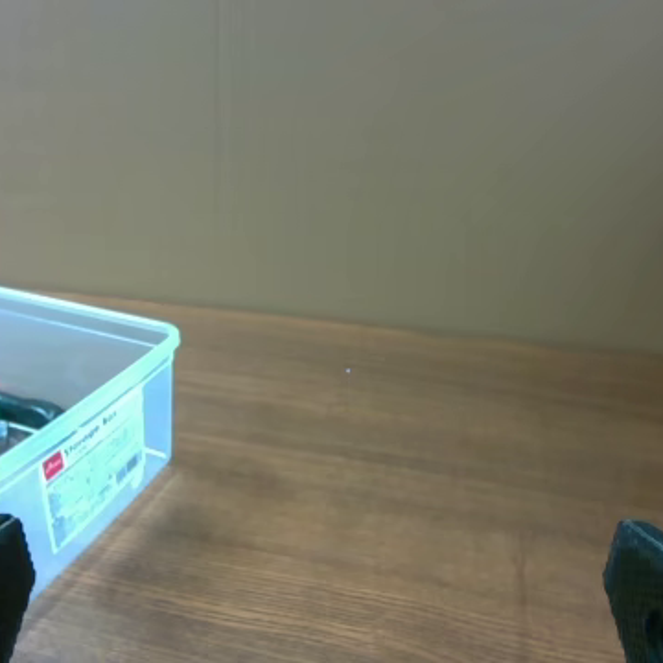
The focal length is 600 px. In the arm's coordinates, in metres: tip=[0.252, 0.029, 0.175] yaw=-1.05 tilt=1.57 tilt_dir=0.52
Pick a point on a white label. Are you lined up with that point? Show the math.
White label: at (94, 463)
Where the gripper would land if lowered straight down: below the image
Offset right in the image ≈ -0.114 m
Offset up in the image ≈ 0.184 m
Image right, in the arm's axes = (cos(yaw), sin(yaw)) = (cos(-1.05), sin(-1.05)) = (0.498, -0.867)
Image up, in the arm's axes = (-sin(yaw), cos(yaw)) = (0.867, 0.498)
Move = offset right × image right + offset up × image up = -0.114 × (0.498, -0.867) + 0.184 × (0.867, 0.498) = (0.103, 0.190) m
New position = tip + move = (0.252, 0.029) + (0.103, 0.190) = (0.355, 0.219) m
Length of the move = √(0.103² + 0.190²) = 0.216 m
Lined up (within 0.02 m)? 0.216 ≥ 0.02, so no
